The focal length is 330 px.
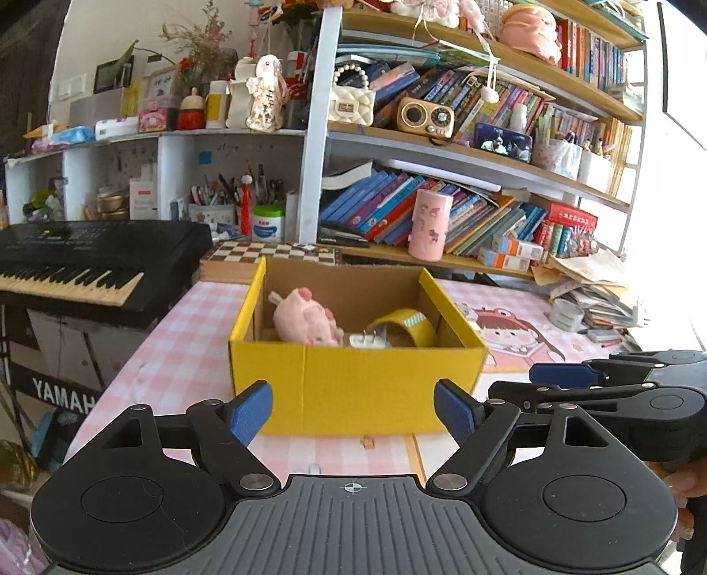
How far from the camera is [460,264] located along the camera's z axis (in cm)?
79.2

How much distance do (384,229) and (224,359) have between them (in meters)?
0.537

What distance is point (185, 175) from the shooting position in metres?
0.822

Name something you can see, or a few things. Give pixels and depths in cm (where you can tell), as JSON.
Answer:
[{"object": "yellow box", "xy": [354, 385], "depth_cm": 28.5}, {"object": "plug adapter", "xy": [367, 341]}, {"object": "plush pig", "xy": [305, 325], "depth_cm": 40.3}, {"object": "yellow tape roll", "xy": [404, 325], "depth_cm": 38.1}]

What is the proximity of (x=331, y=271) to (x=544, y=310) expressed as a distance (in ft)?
1.790

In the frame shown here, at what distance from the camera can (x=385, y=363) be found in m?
0.278

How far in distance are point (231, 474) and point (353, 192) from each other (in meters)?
0.775

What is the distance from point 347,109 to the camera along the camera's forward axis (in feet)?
2.022

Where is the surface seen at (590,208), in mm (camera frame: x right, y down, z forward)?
(836, -342, 914)

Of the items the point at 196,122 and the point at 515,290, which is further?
the point at 515,290

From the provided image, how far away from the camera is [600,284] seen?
63.4 centimetres

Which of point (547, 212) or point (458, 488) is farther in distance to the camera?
point (547, 212)

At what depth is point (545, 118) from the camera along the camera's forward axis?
0.640 meters

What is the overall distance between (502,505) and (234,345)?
23.9cm

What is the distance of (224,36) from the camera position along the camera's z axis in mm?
632

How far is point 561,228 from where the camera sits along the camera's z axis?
32.62 inches

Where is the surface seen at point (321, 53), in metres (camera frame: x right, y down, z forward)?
(-0.069, -0.522, 0.538)

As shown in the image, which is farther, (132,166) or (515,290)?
(132,166)
